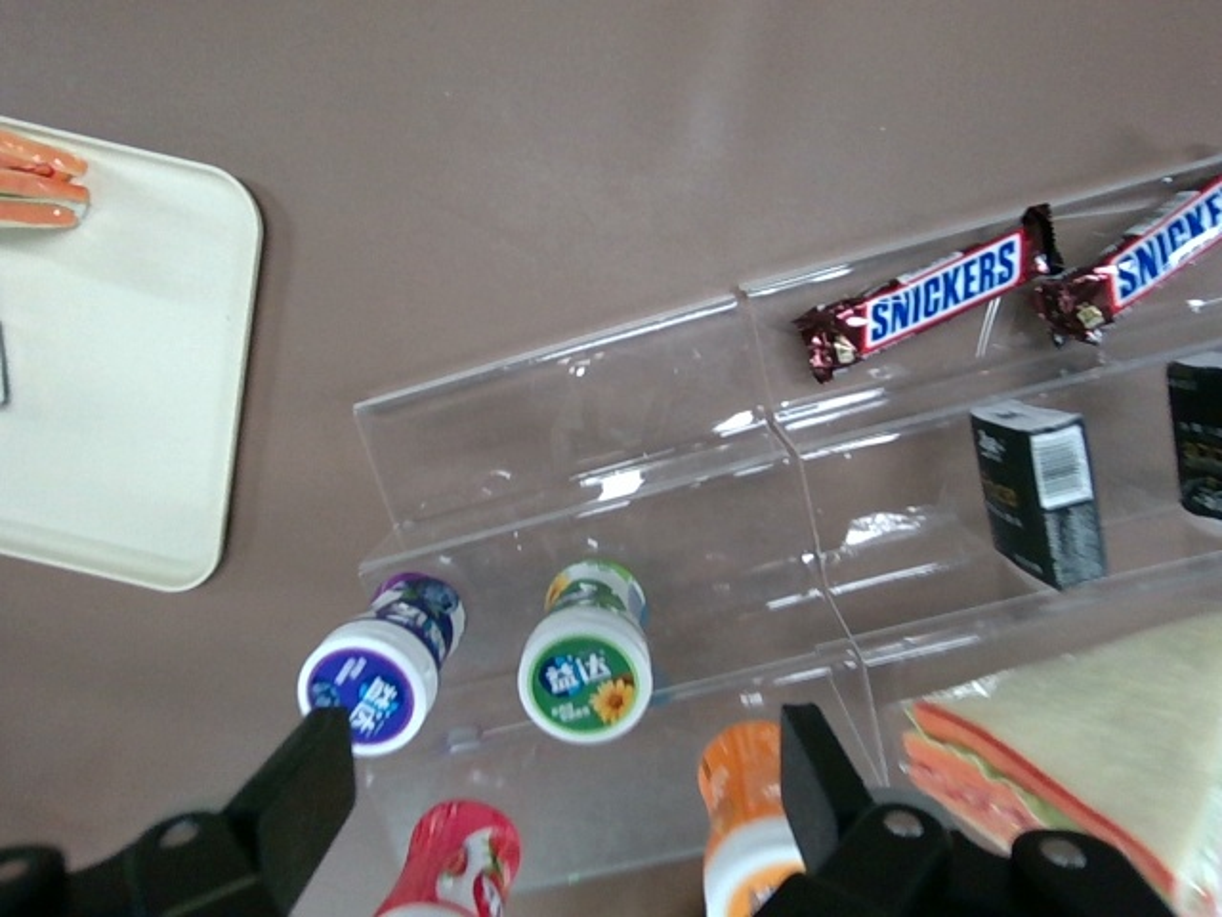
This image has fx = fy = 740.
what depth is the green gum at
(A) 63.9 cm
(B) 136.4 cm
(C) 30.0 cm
C

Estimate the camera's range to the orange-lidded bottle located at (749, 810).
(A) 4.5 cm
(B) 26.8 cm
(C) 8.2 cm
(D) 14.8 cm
B

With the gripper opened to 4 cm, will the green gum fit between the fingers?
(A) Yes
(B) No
B

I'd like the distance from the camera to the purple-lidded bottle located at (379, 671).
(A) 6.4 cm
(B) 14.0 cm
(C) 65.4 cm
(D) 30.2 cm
D

